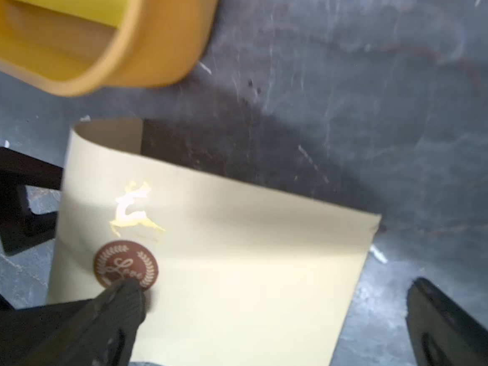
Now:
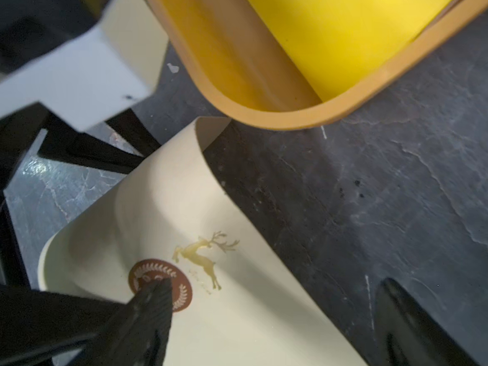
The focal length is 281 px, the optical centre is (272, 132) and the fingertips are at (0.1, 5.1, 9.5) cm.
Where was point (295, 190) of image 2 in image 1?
[214, 129]
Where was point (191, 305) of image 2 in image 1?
[160, 267]
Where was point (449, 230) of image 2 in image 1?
[330, 58]
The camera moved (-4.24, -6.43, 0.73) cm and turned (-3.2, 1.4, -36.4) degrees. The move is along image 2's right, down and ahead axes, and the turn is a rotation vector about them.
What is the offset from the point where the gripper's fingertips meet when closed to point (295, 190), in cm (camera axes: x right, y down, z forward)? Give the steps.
Same point in image 1: (214, 129)
Lens distortion: small
Corrected for the turn = (214, 129) rotated by (3.2, -1.4, 36.4) degrees = (225, 78)
Disparity in y = 78 - 190 = -112 px
Pixels from centre = 78 - 132 = -54 px
Depth = (focal length * move down - pixels from centre * move ahead) / disparity = (281 * (-6.43) - (-54) * 0.73) / (-112) = (-1806.83 - (-39.42)) / (-112) = -1767.41 / (-112) = 15.8 cm
Right of the camera: about 1.3 cm
Down from the camera: about 3.0 cm
Offset = (right, down, depth) - fingertips = (1.3, 3.0, 15.8) - (0.1, 5.1, 9.5) = (1.2, -2.1, 6.3) cm
Is that point where the fingertips would close? no
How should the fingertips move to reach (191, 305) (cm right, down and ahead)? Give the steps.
Same point in image 1: (160, 267)
Lens distortion: small
Corrected for the turn = (160, 267) rotated by (3.2, -1.4, 36.4) degrees = (101, 157)
Disparity in y = 157 - 305 = -148 px
Pixels from centre = 157 - 132 = 25 px
Depth = (focal length * move down - pixels from centre * move ahead) / disparity = (281 * (-6.43) - 25 * 0.73) / (-148) = (-1806.83 - 18.25) / (-148) = -1825.08 / (-148) = 12.3 cm
Right of the camera: about -3.5 cm
Down from the camera: about 7.0 cm
Offset = (right, down, depth) - fingertips = (-3.5, 7.0, 12.3) - (0.1, 5.1, 9.5) = (-3.6, 1.9, 2.8) cm
Is that point where the fingertips would close? no
